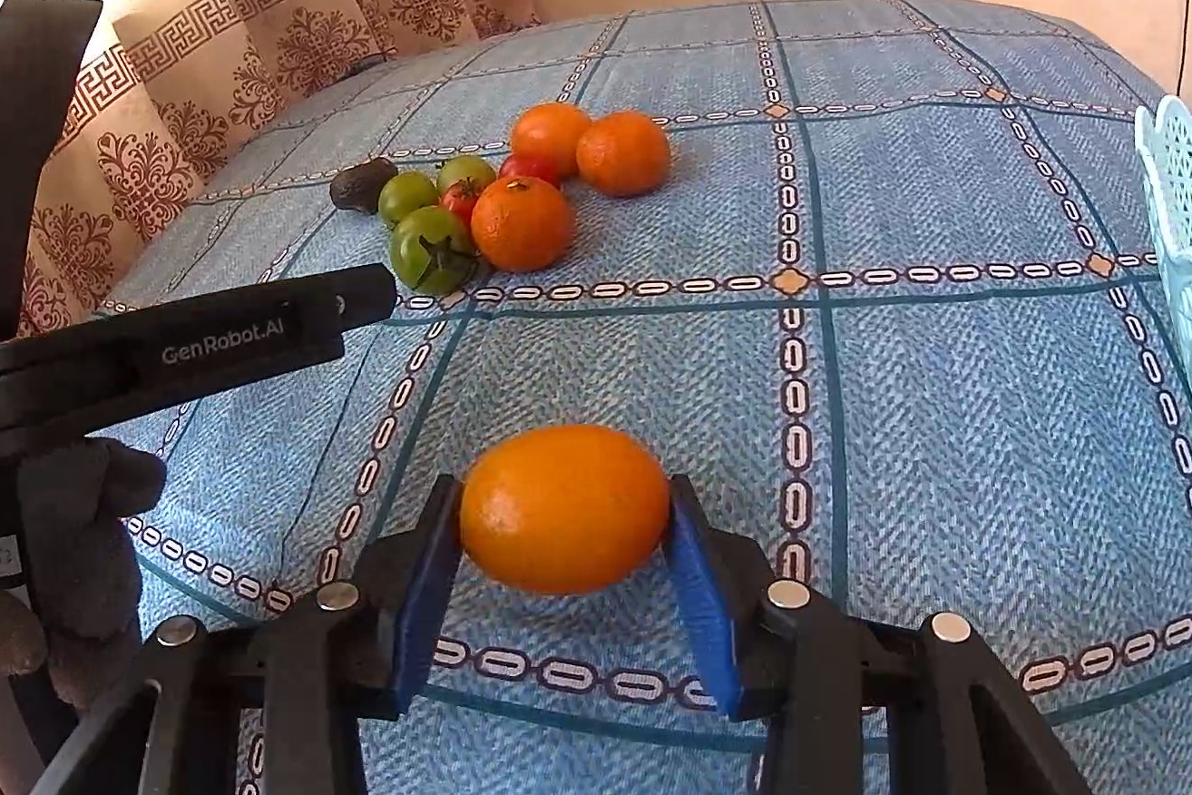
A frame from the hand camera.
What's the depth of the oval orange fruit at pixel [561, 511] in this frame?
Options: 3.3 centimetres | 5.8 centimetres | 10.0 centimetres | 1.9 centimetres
10.0 centimetres
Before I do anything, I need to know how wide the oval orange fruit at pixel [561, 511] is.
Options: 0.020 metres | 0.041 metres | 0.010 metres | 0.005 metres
0.041 metres
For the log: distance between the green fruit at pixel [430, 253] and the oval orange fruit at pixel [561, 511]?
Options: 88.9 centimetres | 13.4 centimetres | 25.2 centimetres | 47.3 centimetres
13.4 centimetres
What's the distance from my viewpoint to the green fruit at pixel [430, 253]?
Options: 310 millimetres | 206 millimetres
206 millimetres
